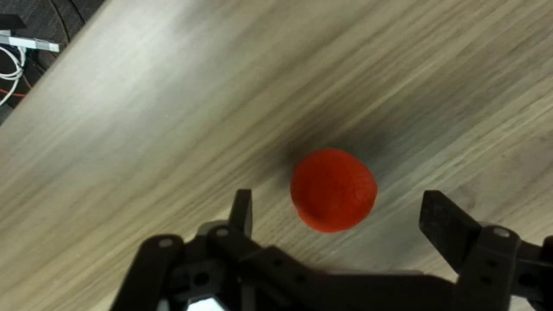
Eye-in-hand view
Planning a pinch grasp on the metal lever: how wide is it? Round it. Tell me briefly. I can't spot any metal lever.
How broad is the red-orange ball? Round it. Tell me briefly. Around 0.04 m across.
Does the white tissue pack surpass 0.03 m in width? I can't spot any white tissue pack.
